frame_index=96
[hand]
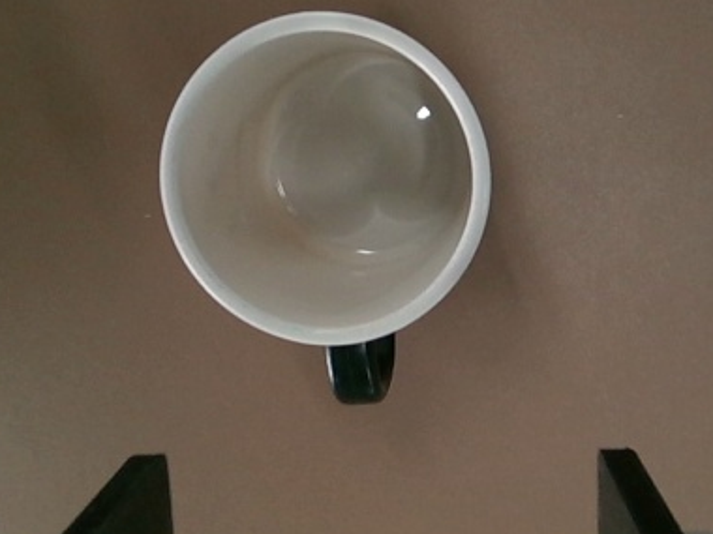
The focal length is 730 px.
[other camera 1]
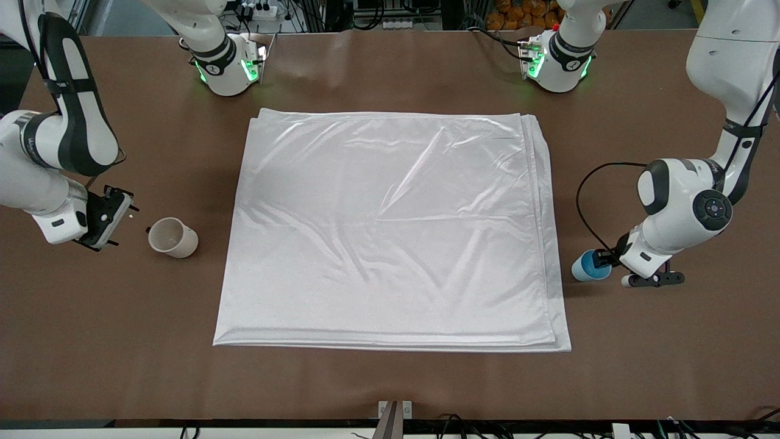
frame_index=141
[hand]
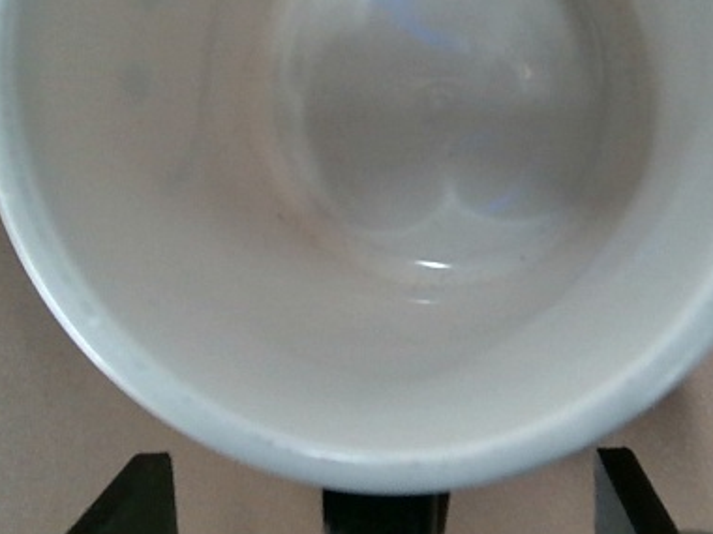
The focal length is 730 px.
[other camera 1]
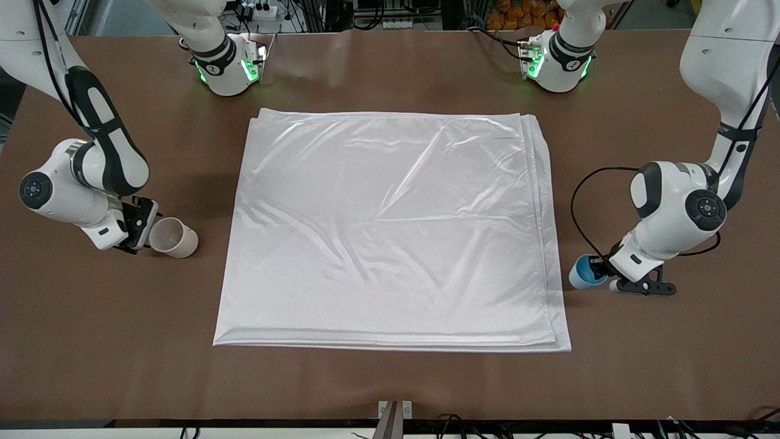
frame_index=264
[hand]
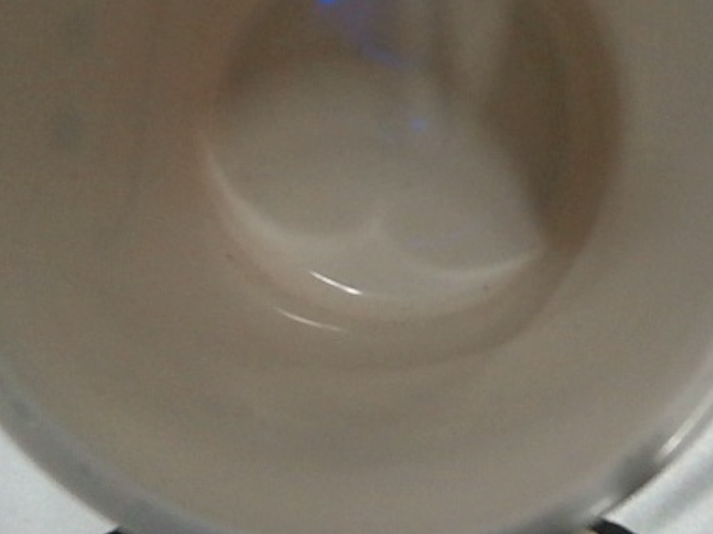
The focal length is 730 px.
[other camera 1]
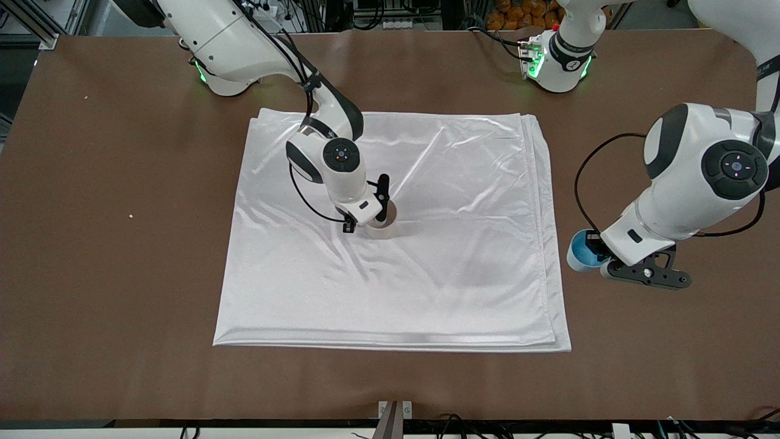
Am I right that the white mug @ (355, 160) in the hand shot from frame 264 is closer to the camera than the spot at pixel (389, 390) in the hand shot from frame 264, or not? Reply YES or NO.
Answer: NO
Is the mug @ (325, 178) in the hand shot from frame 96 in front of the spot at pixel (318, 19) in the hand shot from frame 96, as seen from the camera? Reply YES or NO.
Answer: NO
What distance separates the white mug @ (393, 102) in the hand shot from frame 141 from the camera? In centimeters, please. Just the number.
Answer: 15.9
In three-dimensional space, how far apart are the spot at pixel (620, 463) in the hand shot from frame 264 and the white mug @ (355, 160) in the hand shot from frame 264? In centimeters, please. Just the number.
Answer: 8.0
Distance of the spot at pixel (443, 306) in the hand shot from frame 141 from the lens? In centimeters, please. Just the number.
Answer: 14.7
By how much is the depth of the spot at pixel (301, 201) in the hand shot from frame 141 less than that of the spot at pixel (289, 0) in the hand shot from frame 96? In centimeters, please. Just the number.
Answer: 11.3
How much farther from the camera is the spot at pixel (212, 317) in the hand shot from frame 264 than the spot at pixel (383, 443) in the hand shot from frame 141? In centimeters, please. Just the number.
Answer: 2.9
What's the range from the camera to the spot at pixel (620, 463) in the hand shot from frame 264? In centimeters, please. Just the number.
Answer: 9.7
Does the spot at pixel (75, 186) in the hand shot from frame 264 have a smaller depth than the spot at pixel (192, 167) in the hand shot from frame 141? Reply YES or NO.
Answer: YES
